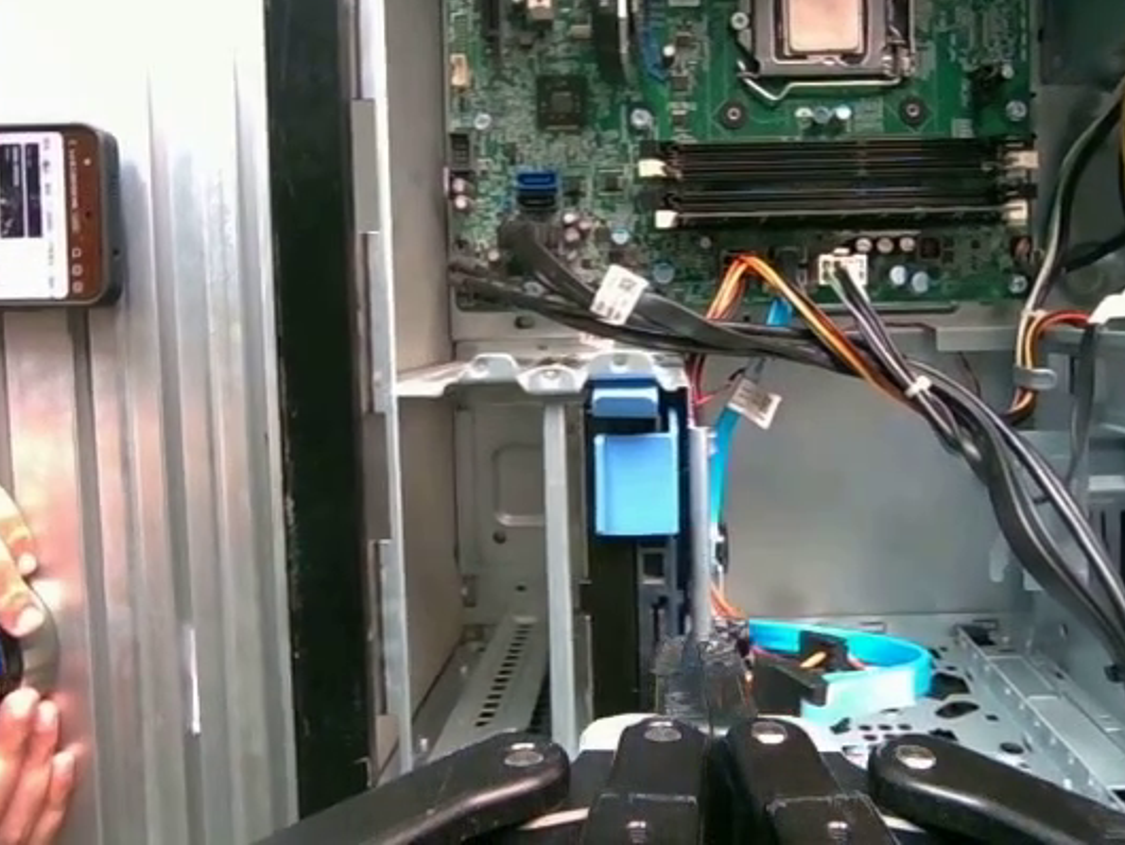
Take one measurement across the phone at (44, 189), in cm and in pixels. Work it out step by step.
Real size ~ 7.7 cm
Edges: (44, 126), (44, 304)
Size in the image = 304 - 126 = 178 px
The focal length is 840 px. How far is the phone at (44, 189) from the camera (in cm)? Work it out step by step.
Depth = focal length * real size / size in the image = 840 * 7.7 / 178 = 36.3 cm
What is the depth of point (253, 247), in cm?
37.1
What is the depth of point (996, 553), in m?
0.315
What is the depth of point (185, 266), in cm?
37.1
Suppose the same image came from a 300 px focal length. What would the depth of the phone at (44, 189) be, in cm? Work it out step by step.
Depth = focal length * real size / size in the image = 300 * 7.7 / 178 = 13.0 cm
